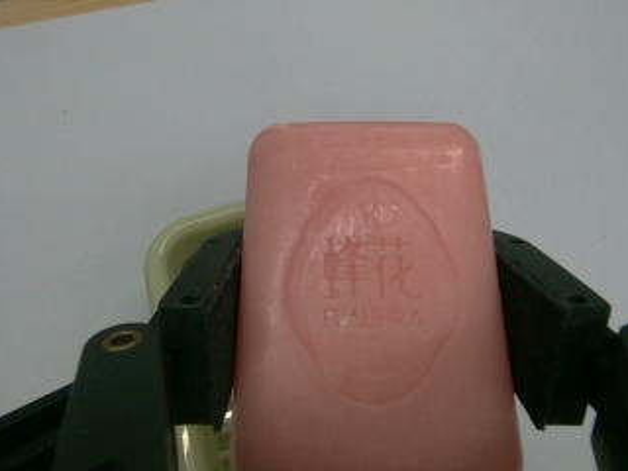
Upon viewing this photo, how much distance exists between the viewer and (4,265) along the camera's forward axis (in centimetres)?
18.8

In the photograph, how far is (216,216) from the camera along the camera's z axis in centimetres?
16.6

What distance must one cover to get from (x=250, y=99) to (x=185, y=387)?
0.202 metres

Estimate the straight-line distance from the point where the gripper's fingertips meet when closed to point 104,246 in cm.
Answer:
13.3

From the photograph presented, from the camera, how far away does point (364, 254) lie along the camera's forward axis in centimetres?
8.0

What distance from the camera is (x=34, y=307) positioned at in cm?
17.9

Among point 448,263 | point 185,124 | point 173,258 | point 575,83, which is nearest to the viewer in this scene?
point 448,263

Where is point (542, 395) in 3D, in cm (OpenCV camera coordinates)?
(3.9, 2.7, 7.2)

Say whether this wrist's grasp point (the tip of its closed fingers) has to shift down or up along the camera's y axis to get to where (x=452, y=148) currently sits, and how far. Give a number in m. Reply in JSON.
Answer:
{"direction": "up", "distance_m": 0.025}

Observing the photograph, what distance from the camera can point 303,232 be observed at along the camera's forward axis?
0.267 ft

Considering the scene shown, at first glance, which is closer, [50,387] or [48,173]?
[50,387]

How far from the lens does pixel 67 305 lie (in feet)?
0.590

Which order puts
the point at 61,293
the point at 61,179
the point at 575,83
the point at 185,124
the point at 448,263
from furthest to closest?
1. the point at 575,83
2. the point at 185,124
3. the point at 61,179
4. the point at 61,293
5. the point at 448,263

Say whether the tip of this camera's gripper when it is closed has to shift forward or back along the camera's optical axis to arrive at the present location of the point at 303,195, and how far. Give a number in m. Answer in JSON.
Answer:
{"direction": "back", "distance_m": 0.030}

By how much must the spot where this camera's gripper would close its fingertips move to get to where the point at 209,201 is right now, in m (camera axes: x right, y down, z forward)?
(-0.061, -0.024, 0.094)

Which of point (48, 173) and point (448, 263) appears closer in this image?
point (448, 263)

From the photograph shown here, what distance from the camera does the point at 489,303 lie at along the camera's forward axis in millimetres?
79

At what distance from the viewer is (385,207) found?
3.24 inches

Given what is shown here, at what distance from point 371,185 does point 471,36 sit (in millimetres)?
246

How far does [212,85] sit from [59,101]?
86mm

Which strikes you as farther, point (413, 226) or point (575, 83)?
point (575, 83)

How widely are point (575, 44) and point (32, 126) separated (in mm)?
334

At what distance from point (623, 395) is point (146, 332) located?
0.072 metres

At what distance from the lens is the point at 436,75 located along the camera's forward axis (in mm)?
257

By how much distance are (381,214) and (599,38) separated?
294mm

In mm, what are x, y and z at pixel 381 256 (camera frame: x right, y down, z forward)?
(13, 4, 79)

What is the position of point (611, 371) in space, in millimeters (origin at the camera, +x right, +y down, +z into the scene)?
(46, 21, 65)
